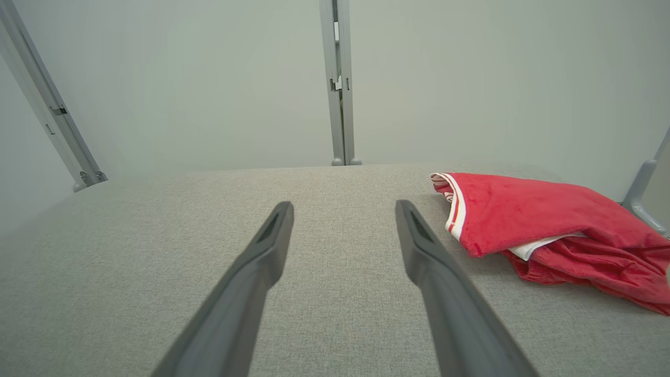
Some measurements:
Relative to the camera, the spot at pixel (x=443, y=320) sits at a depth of 2.5 in.
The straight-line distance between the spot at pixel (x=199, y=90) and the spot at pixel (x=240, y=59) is 7.2 in.
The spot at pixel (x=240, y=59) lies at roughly 31.1 in from the camera.
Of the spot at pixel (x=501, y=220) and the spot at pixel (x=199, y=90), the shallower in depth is the spot at pixel (x=501, y=220).
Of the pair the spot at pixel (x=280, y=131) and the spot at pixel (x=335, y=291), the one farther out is the spot at pixel (x=280, y=131).
